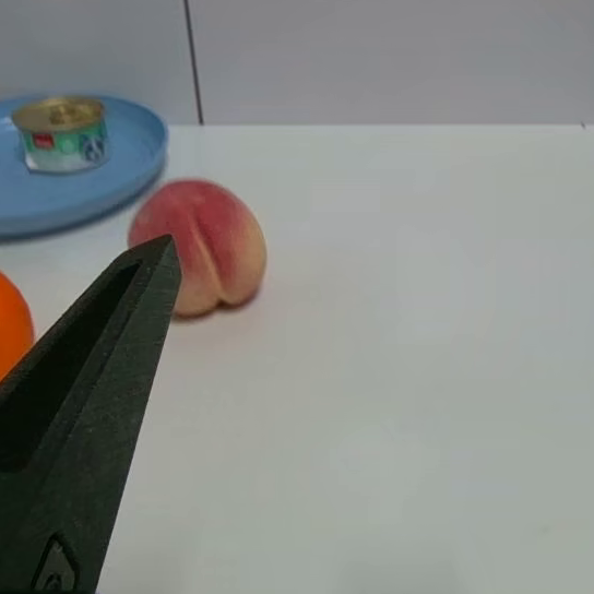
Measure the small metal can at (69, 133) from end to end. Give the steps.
True size: about 5.8 cm
Edges: (20, 138), (105, 131)
Size in pixels = sqrt((105 - 20)^2 + (138 - 131)^2) = 85 px
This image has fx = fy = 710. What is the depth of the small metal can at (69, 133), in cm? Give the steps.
Depth = focal length * true size / size in pixels = 710 * 5.8 / 85 = 48.4 cm
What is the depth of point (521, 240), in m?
0.483
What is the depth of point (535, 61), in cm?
59.8
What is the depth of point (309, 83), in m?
0.597
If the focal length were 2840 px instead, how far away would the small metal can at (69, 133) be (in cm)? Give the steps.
Depth = focal length * true size / size in pixels = 2840 * 5.8 / 85 = 193.8 cm
